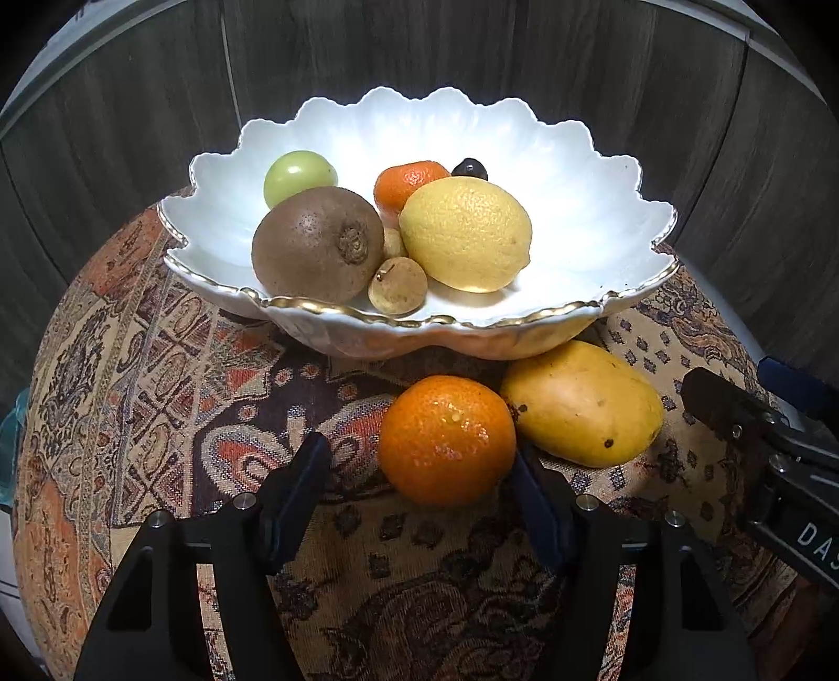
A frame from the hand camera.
Operator: For an observer way out past the orange at [447, 438] and the green fruit at [298, 171], facing the camera, which would be the foreground object, the green fruit at [298, 171] or the orange at [447, 438]?
Robot: The green fruit
Operator: Spin the picture half a turn in its own plane. Which side of the kiwi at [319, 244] is the orange at [447, 438] on then, left or right?
Robot: Left
Operator: Poking the bowl at [595, 261] so it moves toward the image's vertical centre line: left or right side?
Robot: Right
Operator: If objects are stored in an array ordered by image column, with index 0 at the left, which gets index 0: the kiwi or the orange at [447, 438]?
Robot: The kiwi
Operator: If someone looks at this photo as it is, which side, right or left, should they search for the bowl at [595, 261]?
Robot: Right
